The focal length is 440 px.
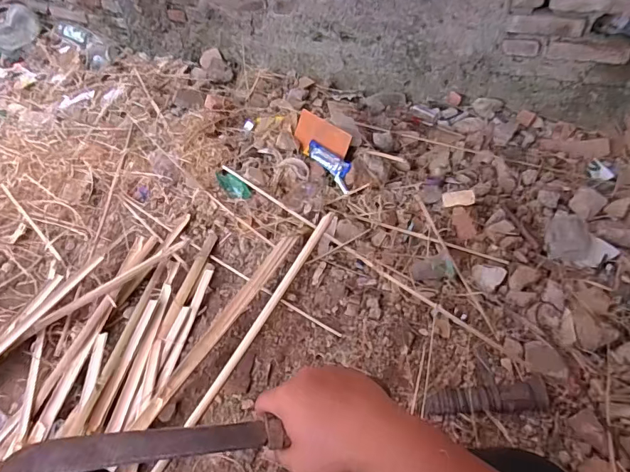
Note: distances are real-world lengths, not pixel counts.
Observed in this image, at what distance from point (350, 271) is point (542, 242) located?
1.626 ft

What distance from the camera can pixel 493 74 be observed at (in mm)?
1386

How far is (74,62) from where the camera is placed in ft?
5.517

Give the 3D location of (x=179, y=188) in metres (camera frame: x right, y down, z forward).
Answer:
(-0.368, -0.129, 1.195)

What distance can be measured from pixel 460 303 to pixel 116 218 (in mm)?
893

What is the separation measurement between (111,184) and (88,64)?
29.86 inches

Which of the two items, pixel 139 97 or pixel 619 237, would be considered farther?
pixel 139 97

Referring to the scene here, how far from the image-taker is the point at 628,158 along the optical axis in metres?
1.285

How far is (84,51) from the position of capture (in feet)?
5.656

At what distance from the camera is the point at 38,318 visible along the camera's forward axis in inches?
37.02

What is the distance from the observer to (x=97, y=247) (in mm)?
1100

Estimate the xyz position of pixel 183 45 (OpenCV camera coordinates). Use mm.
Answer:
(-507, -735, 1692)

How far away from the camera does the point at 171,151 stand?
1264mm

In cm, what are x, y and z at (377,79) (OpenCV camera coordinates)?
(21.5, -54.0, 152.0)

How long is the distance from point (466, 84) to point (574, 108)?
1.121 feet

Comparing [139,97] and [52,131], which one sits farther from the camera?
[139,97]

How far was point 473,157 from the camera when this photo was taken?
4.230ft

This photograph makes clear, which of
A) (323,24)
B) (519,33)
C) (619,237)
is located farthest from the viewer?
(323,24)

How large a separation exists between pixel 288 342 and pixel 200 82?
3.354ft

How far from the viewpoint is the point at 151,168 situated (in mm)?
1231

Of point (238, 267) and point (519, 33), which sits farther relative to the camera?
point (519, 33)

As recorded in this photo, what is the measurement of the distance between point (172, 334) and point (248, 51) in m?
1.095

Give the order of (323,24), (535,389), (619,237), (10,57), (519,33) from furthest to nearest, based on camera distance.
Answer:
(10,57)
(323,24)
(519,33)
(619,237)
(535,389)
